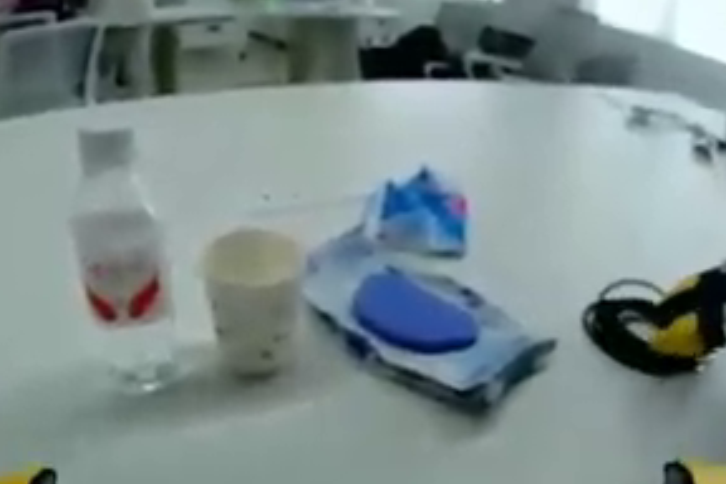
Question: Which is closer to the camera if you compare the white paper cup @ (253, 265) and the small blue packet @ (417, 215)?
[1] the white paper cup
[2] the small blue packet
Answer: 1

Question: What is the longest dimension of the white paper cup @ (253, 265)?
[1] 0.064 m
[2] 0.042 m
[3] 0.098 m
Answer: 3

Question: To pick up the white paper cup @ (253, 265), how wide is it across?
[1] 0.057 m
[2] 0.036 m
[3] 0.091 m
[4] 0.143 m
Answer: 1

